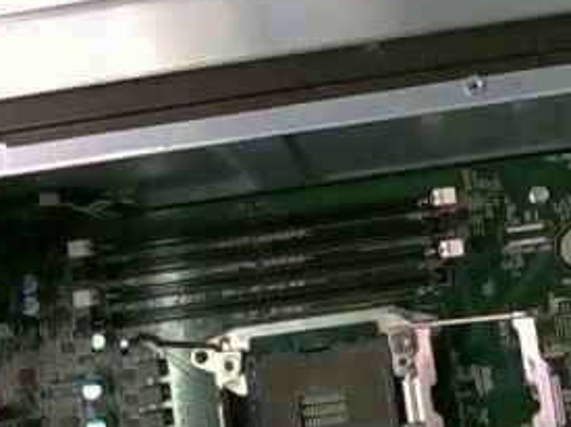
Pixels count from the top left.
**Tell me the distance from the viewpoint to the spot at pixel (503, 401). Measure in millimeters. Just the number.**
324

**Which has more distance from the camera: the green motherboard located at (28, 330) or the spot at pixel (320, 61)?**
green motherboard located at (28, 330)

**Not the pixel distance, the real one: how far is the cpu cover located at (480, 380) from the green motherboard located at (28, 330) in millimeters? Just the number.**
188

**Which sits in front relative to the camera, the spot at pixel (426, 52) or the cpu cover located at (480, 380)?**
spot at pixel (426, 52)

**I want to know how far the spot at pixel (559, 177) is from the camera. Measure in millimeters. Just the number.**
330

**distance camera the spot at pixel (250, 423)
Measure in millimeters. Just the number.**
334

